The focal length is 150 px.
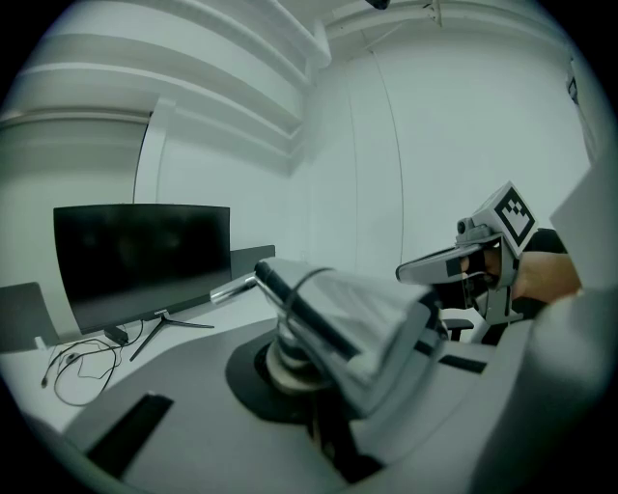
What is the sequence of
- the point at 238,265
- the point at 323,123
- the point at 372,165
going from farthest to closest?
the point at 323,123 > the point at 372,165 > the point at 238,265

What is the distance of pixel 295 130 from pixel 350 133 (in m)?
0.459

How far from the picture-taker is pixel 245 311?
1.970 ft

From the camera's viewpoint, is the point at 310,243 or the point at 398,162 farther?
the point at 310,243

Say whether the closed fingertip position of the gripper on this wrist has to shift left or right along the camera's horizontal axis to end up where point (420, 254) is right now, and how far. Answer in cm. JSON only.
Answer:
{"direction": "right", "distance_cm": 66.1}

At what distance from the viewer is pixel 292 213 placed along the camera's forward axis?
3.741 ft

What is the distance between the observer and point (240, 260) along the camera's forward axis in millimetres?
750

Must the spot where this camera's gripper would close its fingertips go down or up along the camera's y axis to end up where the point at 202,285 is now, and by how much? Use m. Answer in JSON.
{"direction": "down", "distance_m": 0.092}

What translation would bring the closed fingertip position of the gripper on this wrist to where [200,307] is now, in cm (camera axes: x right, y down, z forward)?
(-52.6, 23.9, 45.8)

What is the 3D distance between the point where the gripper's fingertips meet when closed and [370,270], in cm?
92.7

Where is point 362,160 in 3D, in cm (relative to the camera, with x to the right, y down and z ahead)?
(35.9, -57.9, 87.0)

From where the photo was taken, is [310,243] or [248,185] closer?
[248,185]

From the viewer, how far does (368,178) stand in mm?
870

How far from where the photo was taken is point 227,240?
1.768 ft

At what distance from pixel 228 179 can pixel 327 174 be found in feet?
2.245

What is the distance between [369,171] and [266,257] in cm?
87.6

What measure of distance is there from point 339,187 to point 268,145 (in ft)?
1.933

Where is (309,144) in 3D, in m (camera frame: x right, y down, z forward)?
(0.000, -0.839, 1.055)

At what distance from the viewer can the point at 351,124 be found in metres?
0.862

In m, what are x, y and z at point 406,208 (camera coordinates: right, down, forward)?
(0.582, -0.225, 0.772)

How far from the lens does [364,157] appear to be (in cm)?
85.9

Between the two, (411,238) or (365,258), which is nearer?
(411,238)

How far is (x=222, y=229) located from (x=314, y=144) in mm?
994

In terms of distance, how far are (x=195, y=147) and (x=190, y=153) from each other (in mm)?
45

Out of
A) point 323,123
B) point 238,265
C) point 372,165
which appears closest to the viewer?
point 238,265

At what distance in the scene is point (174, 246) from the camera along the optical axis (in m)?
0.363

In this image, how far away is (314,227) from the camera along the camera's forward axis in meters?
1.132
